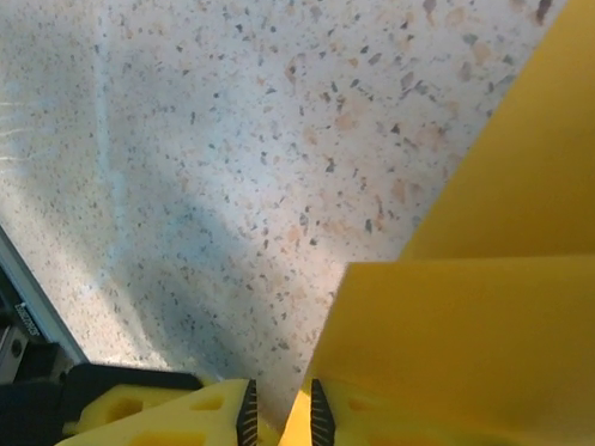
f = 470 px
- What's nearer the camera in this picture, the spot at pixel column 250, row 233 or the spot at pixel column 455, row 169?
- The spot at pixel column 455, row 169.
- From this vantage point, how far off is the spot at pixel column 514, row 160 (inches)?
- 3.1 in.
- How much farther from the camera is the spot at pixel column 214, row 73 than the spot at pixel column 497, row 41 (inches)?
- 2.2 in.
- Kindly provide the distance between the spot at pixel column 426, row 374 and the spot at pixel column 497, row 41. In inches, please.
- 2.3 in.
- Checking: how far is the spot at pixel column 214, row 73 from the spot at pixel column 252, row 165 (inches)?
- 1.2 in.
- Find the distance between the spot at pixel column 252, row 165 and the camera. In inches, please.
- 5.3 in.
